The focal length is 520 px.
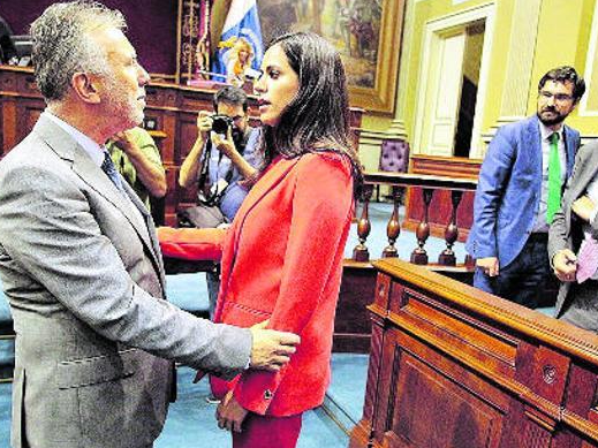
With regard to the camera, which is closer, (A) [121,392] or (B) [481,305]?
(A) [121,392]

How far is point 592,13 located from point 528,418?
21.7 feet

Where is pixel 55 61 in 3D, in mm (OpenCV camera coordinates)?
(-447, -298, 980)

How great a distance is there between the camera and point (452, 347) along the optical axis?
5.39 feet

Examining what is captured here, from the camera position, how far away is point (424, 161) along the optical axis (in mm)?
6996

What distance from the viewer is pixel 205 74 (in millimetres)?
6574

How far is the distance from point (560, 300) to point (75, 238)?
5.52 ft

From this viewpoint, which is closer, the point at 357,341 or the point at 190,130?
the point at 357,341

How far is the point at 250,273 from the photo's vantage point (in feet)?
3.94

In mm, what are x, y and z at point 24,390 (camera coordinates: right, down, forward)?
(-543, 332, 1031)

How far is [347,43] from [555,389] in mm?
8694

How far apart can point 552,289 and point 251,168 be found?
247 cm

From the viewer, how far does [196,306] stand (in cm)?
347

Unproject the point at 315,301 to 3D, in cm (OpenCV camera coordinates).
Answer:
(4, 17, 114)

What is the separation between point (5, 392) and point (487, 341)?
2.56 metres

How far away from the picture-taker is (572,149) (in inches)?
103

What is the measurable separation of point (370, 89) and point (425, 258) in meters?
6.90

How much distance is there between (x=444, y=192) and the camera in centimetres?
624

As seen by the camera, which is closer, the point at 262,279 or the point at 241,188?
the point at 262,279

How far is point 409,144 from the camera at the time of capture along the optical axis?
31.6ft

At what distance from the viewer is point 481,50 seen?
1029cm

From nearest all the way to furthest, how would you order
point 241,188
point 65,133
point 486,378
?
point 65,133
point 486,378
point 241,188

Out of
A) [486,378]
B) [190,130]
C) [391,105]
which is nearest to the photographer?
[486,378]
